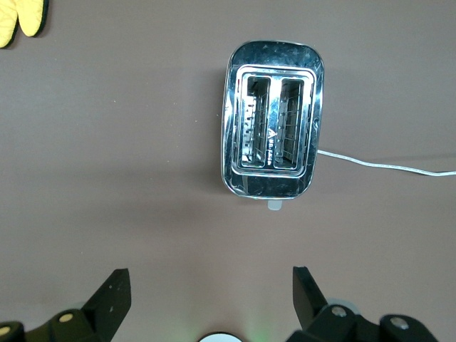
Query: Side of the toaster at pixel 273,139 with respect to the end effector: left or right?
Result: Right
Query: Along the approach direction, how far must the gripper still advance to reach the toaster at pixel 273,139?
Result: 28.1 centimeters
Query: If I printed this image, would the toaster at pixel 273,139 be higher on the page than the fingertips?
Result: Yes
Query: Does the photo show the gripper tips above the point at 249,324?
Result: Yes
